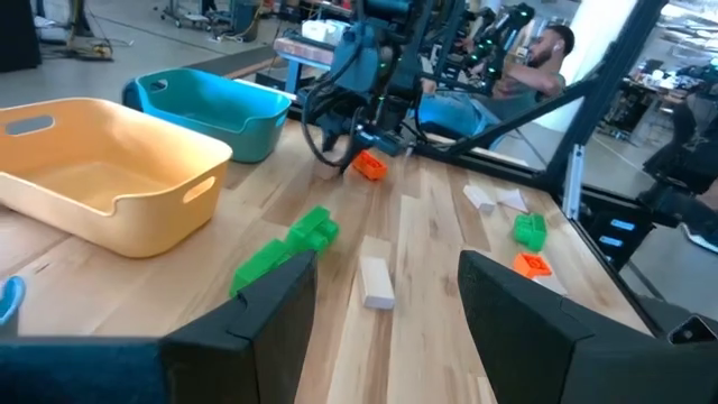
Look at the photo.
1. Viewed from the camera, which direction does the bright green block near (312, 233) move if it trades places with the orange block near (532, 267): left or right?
right
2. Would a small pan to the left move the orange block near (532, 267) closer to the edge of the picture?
yes
